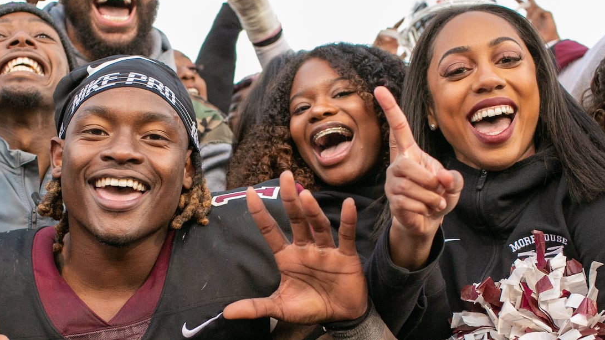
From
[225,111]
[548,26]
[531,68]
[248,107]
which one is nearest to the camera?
[531,68]

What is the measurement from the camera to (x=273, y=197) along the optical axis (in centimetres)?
315

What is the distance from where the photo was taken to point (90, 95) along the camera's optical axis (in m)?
3.12

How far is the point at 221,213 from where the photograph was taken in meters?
3.16

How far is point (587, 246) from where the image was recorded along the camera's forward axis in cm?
301

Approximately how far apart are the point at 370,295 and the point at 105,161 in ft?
3.38

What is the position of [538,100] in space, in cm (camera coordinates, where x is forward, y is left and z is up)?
(358, -98, 29)

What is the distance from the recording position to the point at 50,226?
3.26m

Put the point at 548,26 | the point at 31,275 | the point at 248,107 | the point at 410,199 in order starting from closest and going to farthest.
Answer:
1. the point at 410,199
2. the point at 31,275
3. the point at 248,107
4. the point at 548,26

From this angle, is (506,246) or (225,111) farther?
(225,111)

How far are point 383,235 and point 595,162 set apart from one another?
106 centimetres

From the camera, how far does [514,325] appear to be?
2.80 meters

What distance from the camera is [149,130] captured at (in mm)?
3070

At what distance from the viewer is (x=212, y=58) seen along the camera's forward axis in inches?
292

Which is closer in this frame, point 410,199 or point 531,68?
point 410,199

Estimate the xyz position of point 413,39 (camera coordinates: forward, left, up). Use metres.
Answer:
(6.27, -0.81, 0.95)

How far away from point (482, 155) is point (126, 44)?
8.70ft

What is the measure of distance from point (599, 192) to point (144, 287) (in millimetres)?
1678

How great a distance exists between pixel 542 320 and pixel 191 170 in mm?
1409

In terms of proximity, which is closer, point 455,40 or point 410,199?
point 410,199

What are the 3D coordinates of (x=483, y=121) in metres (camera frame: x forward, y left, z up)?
(3.50, -0.73, 0.20)

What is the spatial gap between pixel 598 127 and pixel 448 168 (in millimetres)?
636

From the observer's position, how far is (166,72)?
11.0 feet
